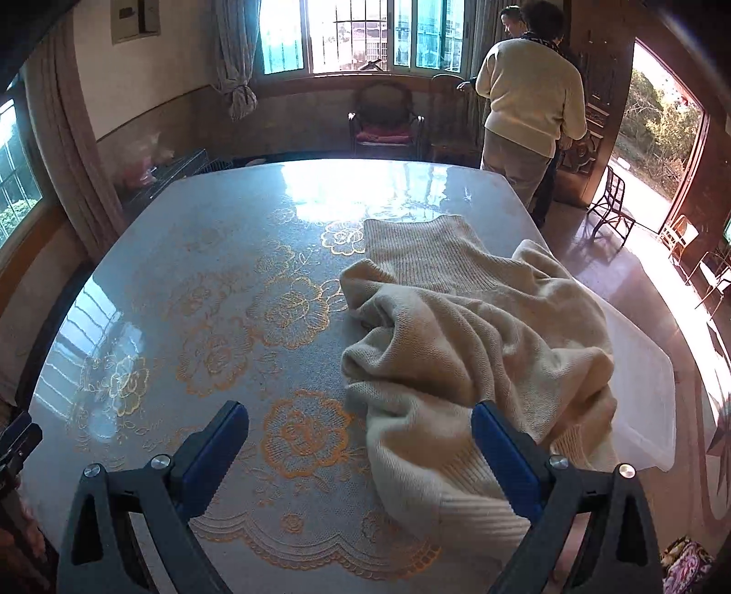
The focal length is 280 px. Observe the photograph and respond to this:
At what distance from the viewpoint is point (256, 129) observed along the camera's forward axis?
189.0cm

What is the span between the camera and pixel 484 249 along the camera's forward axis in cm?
38.3

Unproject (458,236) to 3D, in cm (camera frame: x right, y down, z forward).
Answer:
(14.6, -12.4, 38.4)

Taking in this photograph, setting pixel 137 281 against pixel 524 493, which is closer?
pixel 524 493

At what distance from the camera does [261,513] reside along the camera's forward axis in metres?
0.202

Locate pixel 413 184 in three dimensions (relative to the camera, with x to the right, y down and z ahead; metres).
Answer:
(0.111, -0.277, 0.519)

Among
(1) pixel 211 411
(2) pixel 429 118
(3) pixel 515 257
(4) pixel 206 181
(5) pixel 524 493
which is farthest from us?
(2) pixel 429 118

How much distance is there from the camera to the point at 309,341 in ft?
1.021

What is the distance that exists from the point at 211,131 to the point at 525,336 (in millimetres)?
2736

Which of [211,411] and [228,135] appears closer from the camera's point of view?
[211,411]

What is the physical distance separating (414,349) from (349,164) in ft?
1.737

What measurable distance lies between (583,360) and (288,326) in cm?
32.9

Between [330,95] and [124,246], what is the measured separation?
206.4 cm

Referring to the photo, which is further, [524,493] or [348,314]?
[348,314]

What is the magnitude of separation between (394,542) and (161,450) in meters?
0.259

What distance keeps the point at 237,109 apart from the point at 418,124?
1.415 metres

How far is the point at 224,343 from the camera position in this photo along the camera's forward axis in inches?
12.22

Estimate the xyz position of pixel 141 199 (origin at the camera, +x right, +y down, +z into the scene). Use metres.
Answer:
(-1.297, -0.720, 1.174)

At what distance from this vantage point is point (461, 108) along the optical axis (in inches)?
65.90

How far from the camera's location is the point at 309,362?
0.296 meters

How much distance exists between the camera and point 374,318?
299 mm

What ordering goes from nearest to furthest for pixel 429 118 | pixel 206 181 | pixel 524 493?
pixel 524 493 < pixel 206 181 < pixel 429 118

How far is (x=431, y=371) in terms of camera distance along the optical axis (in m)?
0.230
